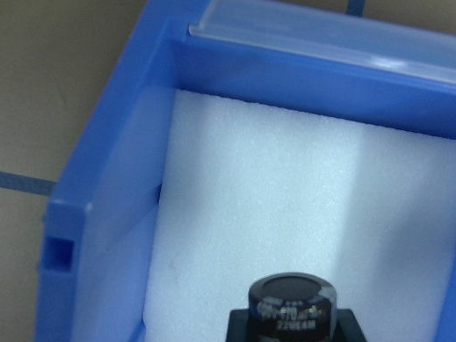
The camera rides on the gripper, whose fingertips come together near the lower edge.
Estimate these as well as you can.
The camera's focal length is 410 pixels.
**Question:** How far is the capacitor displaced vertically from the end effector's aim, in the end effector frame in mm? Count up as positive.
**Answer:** 22

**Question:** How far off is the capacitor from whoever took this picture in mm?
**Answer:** 131

